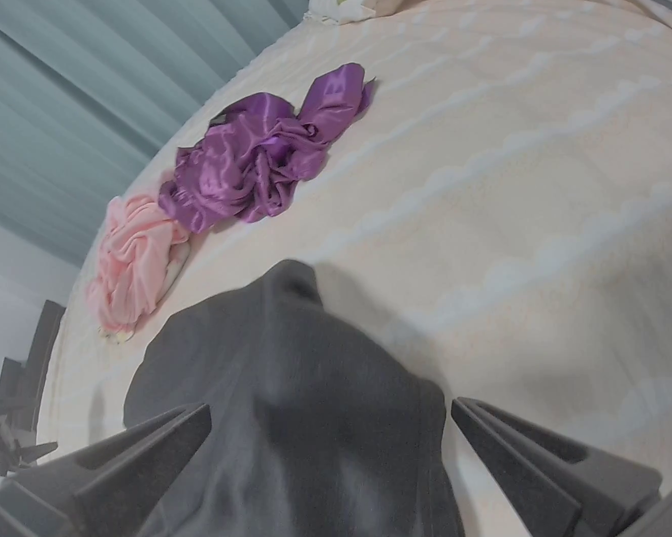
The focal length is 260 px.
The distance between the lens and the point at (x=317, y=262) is 18.9 centimeters.
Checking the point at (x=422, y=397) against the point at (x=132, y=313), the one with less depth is the point at (x=422, y=397).
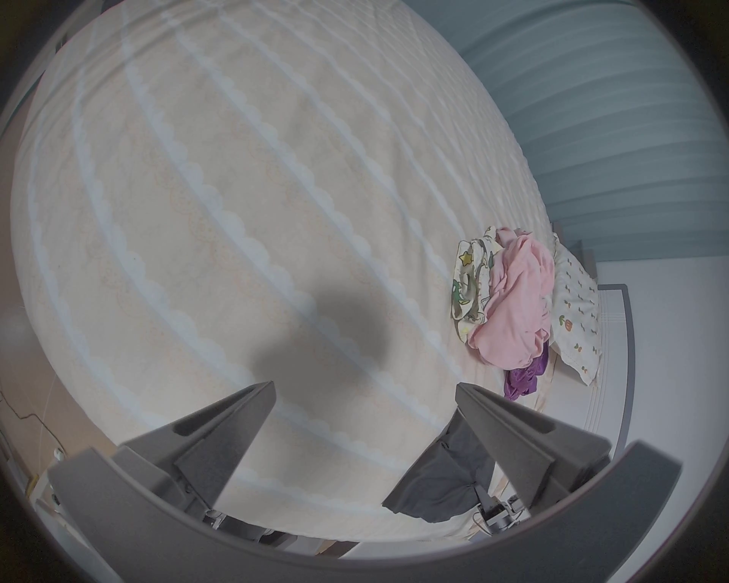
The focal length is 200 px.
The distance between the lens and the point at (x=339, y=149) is 17.6 centimeters.
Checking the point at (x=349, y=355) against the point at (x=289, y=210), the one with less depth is the point at (x=289, y=210).
